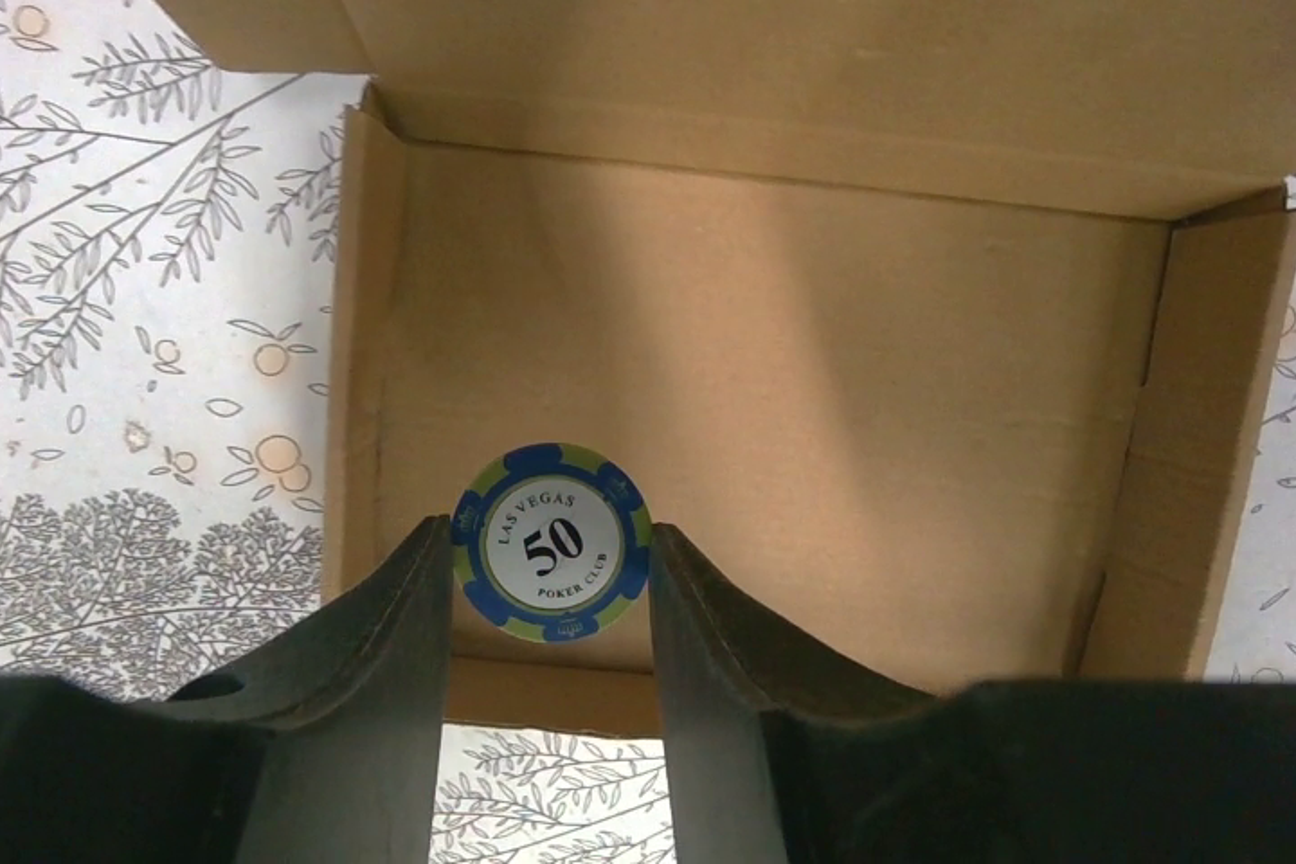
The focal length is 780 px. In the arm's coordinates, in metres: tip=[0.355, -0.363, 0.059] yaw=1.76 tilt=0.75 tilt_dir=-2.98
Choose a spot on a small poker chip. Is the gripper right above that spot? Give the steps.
Small poker chip: pixel (551, 513)
Going straight down, the gripper lands at: (558, 537)
Offset right in the picture ≈ -0.002 m
Offset up in the picture ≈ 0.004 m
Picture right, in the arm's axes = (cos(yaw), sin(yaw)) = (cos(1.76), sin(1.76)) = (-0.188, 0.982)
Picture up, in the arm's axes = (-sin(yaw), cos(yaw)) = (-0.982, -0.188)
Move = offset right × picture right + offset up × picture up = -0.002 × (-0.188, 0.982) + 0.004 × (-0.982, -0.188) = (-0.004, -0.003) m
Goal = tip + move = (0.355, -0.363) + (-0.004, -0.003) = (0.351, -0.366) m
Length of the move = √((-0.004)² + (-0.003)²) = 0.005 m
Lined up (within 0.02 m)? 0.005 < 0.02, so yes
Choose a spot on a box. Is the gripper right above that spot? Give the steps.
Box: pixel (837, 252)
Going straight down, the gripper lands at: (558, 537)
Offset right in the picture ≈ 0.070 m
Offset up in the picture ≈ 0.060 m
Picture right, in the arm's axes = (cos(yaw), sin(yaw)) = (cos(1.76), sin(1.76)) = (-0.188, 0.982)
Picture up, in the arm's axes = (-sin(yaw), cos(yaw)) = (-0.982, -0.188)
Move = offset right × picture right + offset up × picture up = 0.070 × (-0.188, 0.982) + 0.060 × (-0.982, -0.188) = (-0.072, 0.057) m
Goal = tip + move = (0.355, -0.363) + (-0.072, 0.057) = (0.283, -0.306) m
Length of the move = √((-0.072)² + 0.057²) = 0.092 m
Lined up (within 0.02 m)? 0.092 ≥ 0.02, so no
